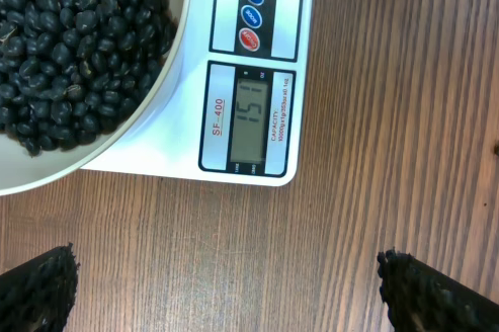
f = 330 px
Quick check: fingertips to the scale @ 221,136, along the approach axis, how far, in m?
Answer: Around 0.115m.
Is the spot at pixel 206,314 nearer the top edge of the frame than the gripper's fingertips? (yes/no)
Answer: No.
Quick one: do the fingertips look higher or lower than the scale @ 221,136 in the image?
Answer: Lower.
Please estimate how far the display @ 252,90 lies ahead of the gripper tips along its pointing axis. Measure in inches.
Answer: Around 5.0in.
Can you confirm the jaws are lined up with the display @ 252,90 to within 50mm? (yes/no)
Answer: Yes.
